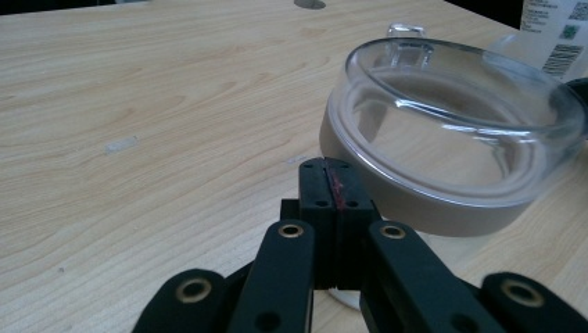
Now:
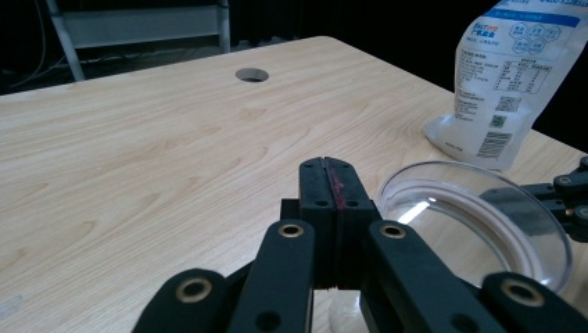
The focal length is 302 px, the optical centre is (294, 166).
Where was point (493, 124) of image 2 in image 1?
[563, 35]
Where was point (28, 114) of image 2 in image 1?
[116, 21]
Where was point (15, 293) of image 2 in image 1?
[131, 134]
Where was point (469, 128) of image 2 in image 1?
[535, 41]
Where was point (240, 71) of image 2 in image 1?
[298, 0]
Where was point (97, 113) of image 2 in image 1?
[174, 23]
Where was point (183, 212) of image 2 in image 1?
[258, 96]
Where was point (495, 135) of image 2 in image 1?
[564, 48]
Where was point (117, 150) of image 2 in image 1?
[195, 50]
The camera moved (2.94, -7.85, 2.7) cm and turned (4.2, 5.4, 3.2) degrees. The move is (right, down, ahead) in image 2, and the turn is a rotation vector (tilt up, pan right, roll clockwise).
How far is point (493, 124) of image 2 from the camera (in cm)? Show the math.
Same point in image 1: (563, 35)
Lens distortion: small
Corrected for the turn = (563, 35) rotated by (-4.2, -5.4, -3.2) degrees = (503, 56)
Disparity in y = 56 - 124 = -68 px
Pixels from centre = 56 - 166 = -110 px
Depth = (focal length * move down - pixels from centre * move ahead) / disparity = (302 * (-7.85) - (-110) * 2.7) / (-68) = (-2370.7 - (-297)) / (-68) = -2073.7 / (-68) = 30.5 cm
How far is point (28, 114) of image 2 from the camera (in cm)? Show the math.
Same point in image 1: (116, 21)
Lens distortion: small
Corrected for the turn = (116, 21) rotated by (-4.2, -5.4, -3.2) degrees = (74, 50)
Disparity in y = 50 - 114 = -64 px
Pixels from centre = 50 - 166 = -116 px
Depth = (focal length * move down - pixels from centre * move ahead) / disparity = (302 * (-7.85) - (-116) * 2.7) / (-64) = (-2370.7 - (-313.2)) / (-64) = -2057.5 / (-64) = 32.1 cm
